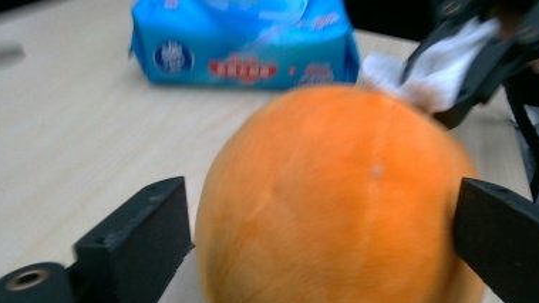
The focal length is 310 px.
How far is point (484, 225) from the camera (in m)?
0.078
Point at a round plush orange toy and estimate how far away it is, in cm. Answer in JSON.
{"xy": [329, 263], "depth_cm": 8.7}
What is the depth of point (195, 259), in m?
0.175
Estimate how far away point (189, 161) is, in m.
0.230
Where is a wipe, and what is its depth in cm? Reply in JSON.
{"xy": [430, 88], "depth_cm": 12.0}
